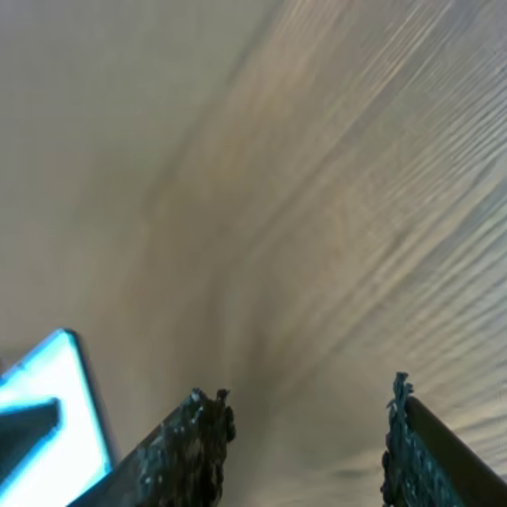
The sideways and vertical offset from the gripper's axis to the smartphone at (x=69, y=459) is 5 inches to the left and 5 inches down.
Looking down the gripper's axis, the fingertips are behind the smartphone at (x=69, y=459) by 4 inches.
